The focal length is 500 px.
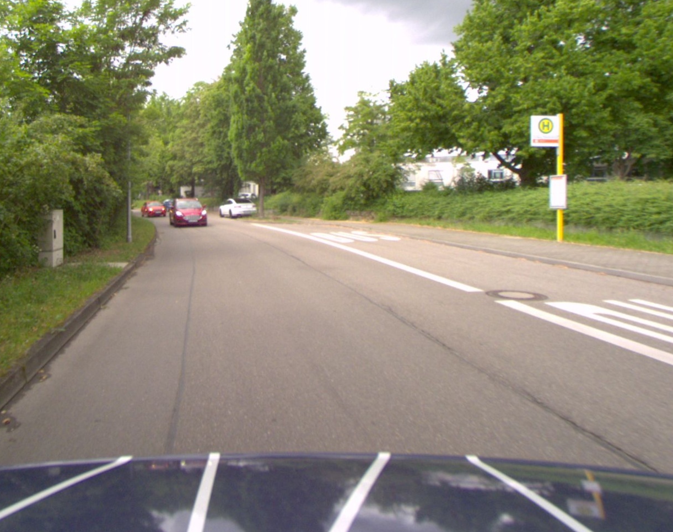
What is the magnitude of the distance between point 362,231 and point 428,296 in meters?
13.0

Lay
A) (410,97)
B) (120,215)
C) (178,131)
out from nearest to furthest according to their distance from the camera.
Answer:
(120,215)
(410,97)
(178,131)

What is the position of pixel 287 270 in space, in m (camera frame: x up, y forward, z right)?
(-0.11, 11.61, -1.21)

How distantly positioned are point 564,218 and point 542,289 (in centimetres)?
796

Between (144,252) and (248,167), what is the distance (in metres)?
16.9

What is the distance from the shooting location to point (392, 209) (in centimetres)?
2522

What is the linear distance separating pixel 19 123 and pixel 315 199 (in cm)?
2392

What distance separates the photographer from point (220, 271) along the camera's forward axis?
11077mm

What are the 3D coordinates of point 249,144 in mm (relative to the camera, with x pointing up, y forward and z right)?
(7103, 28712, -5181)

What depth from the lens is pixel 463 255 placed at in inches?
565

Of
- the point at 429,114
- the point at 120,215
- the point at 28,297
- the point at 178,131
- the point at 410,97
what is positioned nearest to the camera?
the point at 28,297

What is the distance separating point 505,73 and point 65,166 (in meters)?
17.6

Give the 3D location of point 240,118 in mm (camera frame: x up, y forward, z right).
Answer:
(8746, 28738, -5788)

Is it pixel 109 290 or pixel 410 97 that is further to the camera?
pixel 410 97

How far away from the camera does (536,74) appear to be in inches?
782

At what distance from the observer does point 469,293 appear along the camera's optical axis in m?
9.32

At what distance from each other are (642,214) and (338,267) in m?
7.71

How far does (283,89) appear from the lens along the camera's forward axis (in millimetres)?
29303

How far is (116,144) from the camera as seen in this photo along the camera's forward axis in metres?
12.2

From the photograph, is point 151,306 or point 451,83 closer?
point 151,306

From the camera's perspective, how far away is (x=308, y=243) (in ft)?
58.3

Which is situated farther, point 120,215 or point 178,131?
point 178,131

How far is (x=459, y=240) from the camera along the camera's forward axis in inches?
683
